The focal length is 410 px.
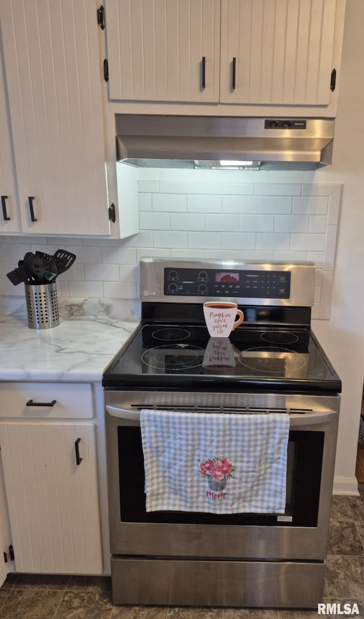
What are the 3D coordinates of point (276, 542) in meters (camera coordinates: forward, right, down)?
(1.42, 0.33, 0.80)

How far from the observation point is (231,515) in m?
1.40

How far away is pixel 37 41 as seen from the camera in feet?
4.62

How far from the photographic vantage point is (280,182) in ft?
5.86

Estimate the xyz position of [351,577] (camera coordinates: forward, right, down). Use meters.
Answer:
(1.64, 0.67, 1.07)

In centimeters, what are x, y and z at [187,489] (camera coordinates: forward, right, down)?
(132, 2, 58)

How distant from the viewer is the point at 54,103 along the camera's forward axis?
4.79ft

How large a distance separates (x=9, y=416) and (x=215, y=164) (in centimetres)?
122

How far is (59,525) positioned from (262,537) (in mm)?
719

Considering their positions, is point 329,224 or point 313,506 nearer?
point 313,506

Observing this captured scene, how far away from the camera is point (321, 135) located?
56.1 inches

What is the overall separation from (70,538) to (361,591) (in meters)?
1.12

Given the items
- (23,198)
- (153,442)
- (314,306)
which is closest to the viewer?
(153,442)

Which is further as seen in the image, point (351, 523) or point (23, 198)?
point (351, 523)

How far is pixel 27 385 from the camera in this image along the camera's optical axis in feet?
4.56

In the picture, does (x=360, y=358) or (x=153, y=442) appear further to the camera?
(x=360, y=358)

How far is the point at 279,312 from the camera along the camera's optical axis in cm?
181

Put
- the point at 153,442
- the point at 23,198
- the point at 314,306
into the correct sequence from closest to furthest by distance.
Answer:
1. the point at 153,442
2. the point at 23,198
3. the point at 314,306

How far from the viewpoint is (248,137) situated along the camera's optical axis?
4.71 feet

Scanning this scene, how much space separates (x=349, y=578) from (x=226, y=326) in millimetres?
1114

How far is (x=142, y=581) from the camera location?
150 cm

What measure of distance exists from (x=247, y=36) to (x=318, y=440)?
1354 millimetres

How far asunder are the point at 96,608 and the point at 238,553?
1.88 feet
